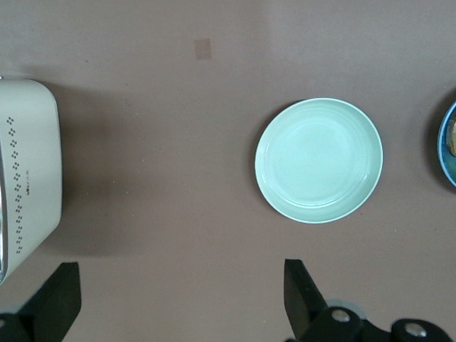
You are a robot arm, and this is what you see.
width of the plate near (319, 160) in scene (millimeters): 196
the plate near (319, 160) depth estimate (millimeters): 543
